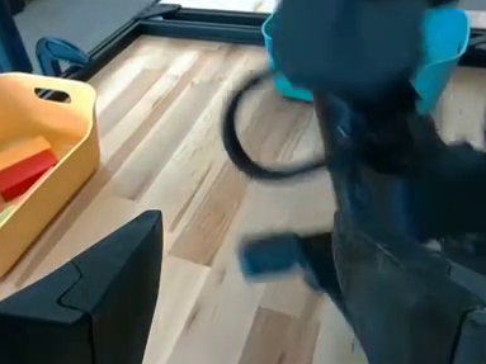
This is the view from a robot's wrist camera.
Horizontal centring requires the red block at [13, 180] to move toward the right.
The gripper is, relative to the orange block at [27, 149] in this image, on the right.
